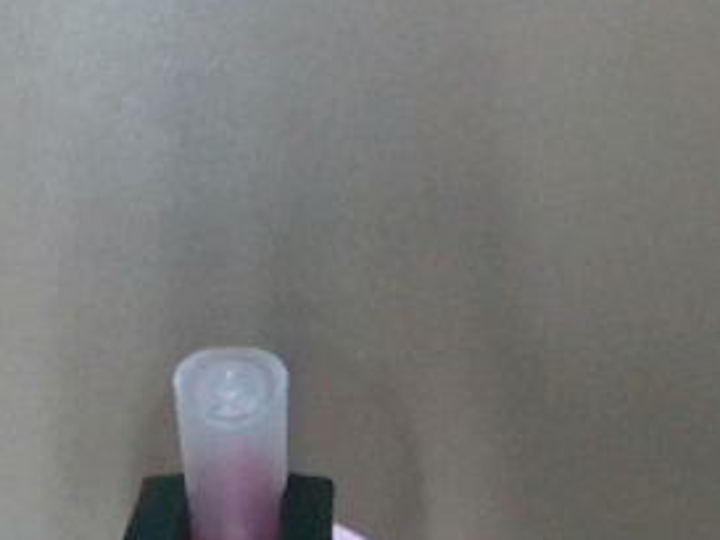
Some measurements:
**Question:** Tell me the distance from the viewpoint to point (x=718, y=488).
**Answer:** 0.342 metres

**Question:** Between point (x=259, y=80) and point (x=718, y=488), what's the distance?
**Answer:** 0.205 metres

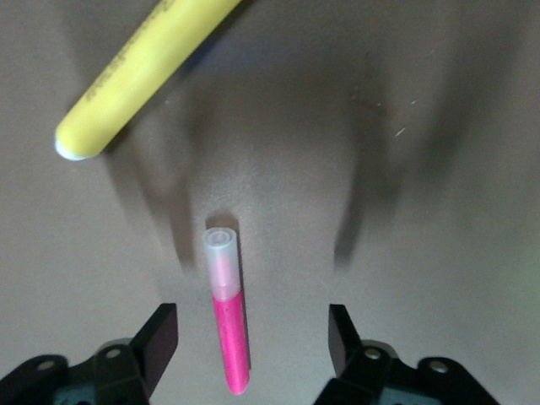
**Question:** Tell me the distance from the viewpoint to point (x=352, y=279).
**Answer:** 0.173 metres

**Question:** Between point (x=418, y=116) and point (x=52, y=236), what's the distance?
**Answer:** 0.171 metres

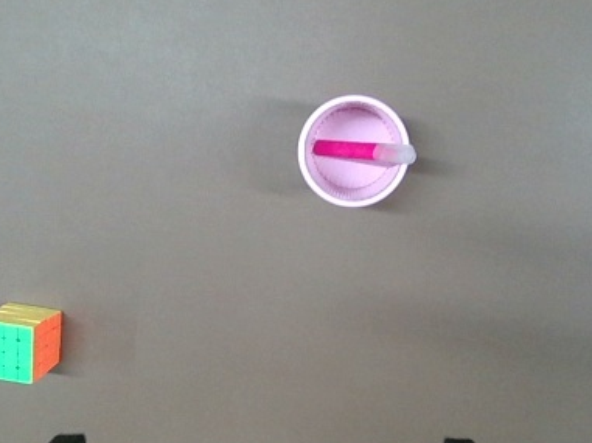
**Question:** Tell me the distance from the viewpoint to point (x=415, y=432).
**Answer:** 0.626 metres

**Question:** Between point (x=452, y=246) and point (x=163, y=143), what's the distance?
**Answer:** 0.304 metres

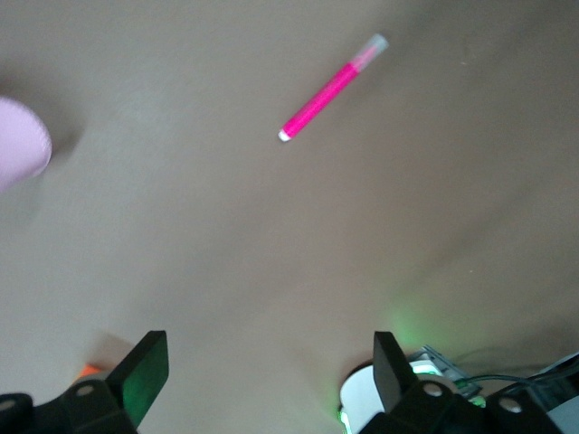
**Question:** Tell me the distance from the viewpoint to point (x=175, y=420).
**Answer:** 0.608 metres

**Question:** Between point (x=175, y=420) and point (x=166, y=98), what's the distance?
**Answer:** 0.544 metres

